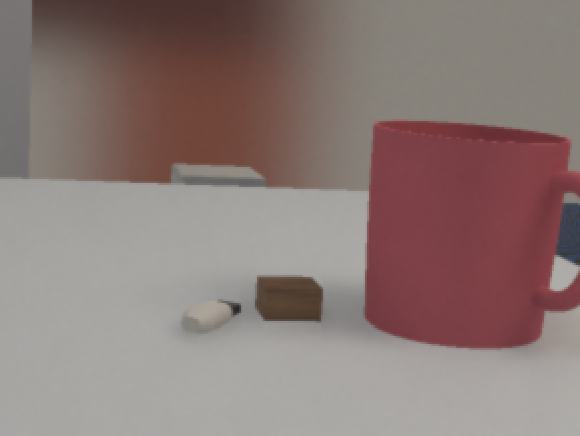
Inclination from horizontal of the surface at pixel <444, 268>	87 deg
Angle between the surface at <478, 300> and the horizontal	87 deg
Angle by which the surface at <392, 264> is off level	87 deg
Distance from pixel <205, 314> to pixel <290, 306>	4.8 centimeters
